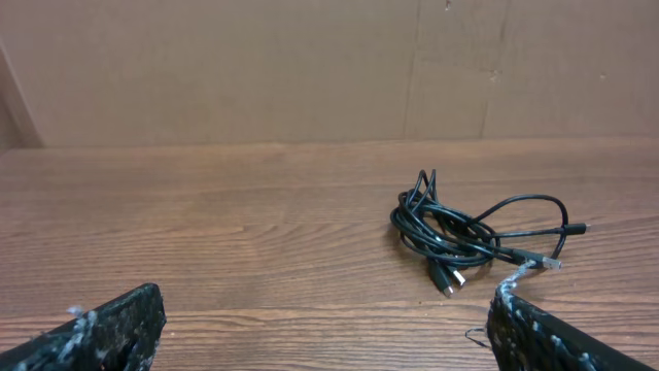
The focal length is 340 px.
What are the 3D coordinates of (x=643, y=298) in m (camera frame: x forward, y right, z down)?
(0.303, 0.285, 0.102)

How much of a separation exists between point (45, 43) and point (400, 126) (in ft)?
1.96

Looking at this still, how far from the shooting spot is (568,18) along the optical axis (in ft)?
1.75

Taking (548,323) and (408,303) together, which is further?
(408,303)

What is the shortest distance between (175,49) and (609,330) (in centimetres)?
64.6

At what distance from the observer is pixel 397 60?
1.830 feet

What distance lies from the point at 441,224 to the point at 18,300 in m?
0.43

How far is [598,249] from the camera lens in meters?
0.36

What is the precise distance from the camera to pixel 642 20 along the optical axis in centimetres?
54.0

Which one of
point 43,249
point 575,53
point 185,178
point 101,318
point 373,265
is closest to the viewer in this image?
point 101,318

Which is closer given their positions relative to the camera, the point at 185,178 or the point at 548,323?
the point at 548,323

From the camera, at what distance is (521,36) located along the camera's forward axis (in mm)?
546

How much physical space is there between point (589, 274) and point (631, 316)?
49 mm

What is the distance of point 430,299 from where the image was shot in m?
0.31

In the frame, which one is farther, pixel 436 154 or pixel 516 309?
pixel 436 154

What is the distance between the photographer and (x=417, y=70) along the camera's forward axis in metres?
0.57

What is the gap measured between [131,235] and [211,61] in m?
0.31

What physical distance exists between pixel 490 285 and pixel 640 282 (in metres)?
0.14

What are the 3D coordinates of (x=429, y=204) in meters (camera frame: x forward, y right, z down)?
(0.392, 0.117, 0.021)

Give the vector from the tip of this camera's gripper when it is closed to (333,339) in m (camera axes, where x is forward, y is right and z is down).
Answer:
(0.176, 0.003, 0.091)

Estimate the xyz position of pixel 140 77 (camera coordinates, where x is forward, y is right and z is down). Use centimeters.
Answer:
(55.6, -31.8, -18.2)

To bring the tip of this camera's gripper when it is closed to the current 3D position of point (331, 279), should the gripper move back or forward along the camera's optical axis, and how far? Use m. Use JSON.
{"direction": "forward", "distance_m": 0.232}

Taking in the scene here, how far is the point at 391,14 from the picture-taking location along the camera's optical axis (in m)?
0.52

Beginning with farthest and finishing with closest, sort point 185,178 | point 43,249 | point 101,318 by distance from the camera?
point 185,178, point 43,249, point 101,318

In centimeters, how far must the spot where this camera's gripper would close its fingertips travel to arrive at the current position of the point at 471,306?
24.9

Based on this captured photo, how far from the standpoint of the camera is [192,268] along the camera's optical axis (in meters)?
0.34

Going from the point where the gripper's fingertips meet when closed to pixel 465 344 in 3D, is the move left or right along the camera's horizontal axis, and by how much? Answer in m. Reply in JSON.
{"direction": "right", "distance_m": 0.109}
